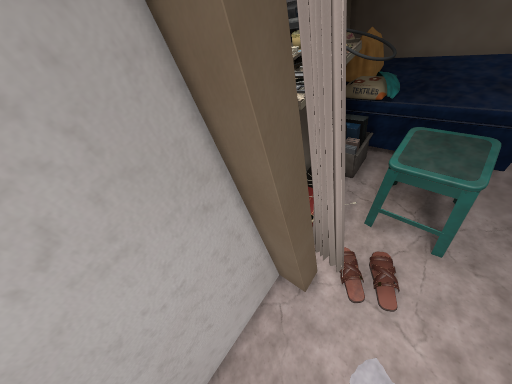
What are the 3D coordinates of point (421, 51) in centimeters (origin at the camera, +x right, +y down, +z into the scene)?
(146.7, -124.5, 182.3)

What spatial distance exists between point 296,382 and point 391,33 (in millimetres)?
2642

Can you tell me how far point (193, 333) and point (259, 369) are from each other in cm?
39.0

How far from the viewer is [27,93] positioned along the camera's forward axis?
23.7 centimetres

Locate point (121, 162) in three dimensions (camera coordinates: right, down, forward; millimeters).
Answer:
(-219, -48, 335)

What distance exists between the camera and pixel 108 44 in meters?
0.276

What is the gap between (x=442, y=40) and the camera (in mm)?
1699

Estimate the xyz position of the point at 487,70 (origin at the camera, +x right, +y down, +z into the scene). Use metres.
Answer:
(1.241, -0.652, 1.103)

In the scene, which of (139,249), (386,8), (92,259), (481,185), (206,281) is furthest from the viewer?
(386,8)

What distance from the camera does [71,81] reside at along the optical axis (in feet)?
0.856

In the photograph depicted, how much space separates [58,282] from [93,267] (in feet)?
0.149

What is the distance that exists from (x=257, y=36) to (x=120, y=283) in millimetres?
488

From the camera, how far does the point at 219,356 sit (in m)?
0.846

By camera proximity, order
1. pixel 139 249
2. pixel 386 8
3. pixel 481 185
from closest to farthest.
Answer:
pixel 139 249, pixel 481 185, pixel 386 8

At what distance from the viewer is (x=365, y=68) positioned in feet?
4.198

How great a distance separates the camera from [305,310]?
3.039 ft

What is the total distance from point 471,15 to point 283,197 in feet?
7.464

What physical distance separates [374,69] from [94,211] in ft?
5.278

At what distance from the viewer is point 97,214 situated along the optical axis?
13.12 inches

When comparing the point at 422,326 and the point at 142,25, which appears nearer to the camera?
the point at 142,25

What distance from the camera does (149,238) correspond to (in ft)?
1.377

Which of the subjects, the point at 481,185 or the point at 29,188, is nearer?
the point at 29,188

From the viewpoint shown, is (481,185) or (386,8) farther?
(386,8)
